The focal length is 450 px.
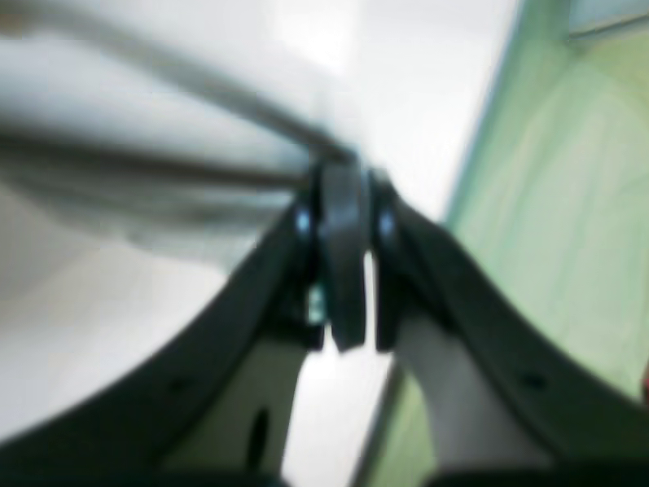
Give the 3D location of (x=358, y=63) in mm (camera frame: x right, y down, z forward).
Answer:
(19, -98, 241)

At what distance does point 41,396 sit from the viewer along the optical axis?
7.56 inches

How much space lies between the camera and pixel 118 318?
7.88 inches

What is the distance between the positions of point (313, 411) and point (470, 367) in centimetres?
20.5

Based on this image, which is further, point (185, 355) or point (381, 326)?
point (381, 326)

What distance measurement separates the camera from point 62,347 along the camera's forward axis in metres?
0.192

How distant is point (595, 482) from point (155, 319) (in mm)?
197

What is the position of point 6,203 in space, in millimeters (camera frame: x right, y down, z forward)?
(-119, -15, 177)

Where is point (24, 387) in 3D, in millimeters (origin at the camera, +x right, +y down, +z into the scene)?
(-118, 57, 189)

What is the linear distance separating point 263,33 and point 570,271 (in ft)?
0.931

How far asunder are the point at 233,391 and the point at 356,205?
0.048 m

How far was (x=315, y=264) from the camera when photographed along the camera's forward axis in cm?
10.2

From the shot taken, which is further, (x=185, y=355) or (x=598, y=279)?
(x=598, y=279)

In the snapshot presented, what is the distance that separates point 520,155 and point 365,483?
0.775 ft

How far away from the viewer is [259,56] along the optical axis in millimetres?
216

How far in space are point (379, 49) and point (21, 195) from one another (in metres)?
0.184

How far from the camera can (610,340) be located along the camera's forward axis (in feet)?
1.253

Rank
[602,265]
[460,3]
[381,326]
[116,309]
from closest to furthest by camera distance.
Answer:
[381,326]
[116,309]
[460,3]
[602,265]

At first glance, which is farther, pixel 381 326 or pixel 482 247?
pixel 482 247

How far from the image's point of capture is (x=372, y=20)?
0.243 meters

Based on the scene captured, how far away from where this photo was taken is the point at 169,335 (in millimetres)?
211

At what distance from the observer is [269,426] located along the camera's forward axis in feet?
0.270

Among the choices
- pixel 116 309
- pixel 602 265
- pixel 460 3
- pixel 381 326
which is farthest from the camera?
pixel 602 265
